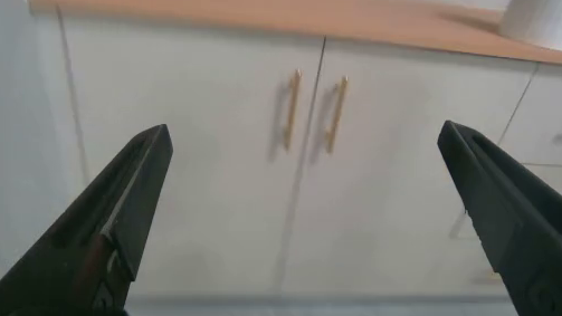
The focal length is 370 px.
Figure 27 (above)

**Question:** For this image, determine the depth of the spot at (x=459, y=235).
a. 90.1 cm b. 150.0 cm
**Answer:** a

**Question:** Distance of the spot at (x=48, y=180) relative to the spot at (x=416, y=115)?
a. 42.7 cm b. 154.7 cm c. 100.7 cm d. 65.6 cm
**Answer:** d

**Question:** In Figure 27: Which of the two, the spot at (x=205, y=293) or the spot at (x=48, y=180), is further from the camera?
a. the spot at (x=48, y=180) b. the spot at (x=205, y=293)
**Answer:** b

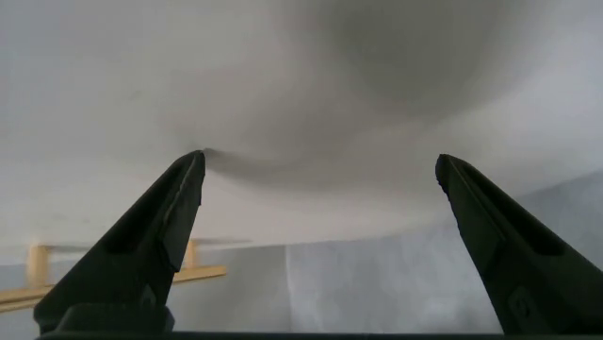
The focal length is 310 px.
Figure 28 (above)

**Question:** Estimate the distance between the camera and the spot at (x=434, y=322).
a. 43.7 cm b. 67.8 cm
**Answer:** b

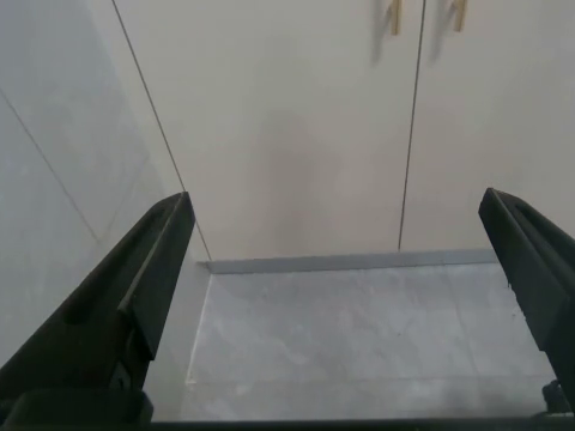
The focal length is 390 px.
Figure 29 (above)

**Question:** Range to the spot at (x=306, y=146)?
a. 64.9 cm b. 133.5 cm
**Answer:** a

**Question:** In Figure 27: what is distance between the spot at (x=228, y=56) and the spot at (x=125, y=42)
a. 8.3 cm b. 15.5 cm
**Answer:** b

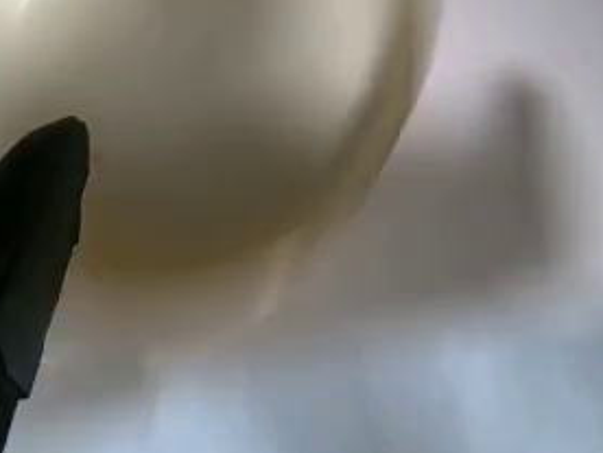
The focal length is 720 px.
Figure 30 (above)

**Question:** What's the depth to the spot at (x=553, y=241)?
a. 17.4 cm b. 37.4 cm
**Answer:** a

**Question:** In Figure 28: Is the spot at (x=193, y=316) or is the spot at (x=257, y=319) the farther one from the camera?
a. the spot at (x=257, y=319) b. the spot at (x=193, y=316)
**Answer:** a

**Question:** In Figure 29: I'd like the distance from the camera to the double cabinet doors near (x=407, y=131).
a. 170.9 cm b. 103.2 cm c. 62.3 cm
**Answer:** c

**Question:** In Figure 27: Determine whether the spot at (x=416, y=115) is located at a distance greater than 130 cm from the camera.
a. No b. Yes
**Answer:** a

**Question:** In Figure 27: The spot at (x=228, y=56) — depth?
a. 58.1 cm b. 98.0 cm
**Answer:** a

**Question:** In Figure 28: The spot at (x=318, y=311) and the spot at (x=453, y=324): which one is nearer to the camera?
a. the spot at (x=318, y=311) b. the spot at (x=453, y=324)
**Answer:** b

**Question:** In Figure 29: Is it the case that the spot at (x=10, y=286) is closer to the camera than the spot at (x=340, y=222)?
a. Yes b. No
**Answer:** a

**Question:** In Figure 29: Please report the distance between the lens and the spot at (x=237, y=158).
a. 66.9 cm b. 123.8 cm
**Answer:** a

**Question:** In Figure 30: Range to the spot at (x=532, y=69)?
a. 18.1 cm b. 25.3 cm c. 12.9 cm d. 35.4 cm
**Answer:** a

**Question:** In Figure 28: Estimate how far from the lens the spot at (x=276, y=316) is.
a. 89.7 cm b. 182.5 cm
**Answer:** a

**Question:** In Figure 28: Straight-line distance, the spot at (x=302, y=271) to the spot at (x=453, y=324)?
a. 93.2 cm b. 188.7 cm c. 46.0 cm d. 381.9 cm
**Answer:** c

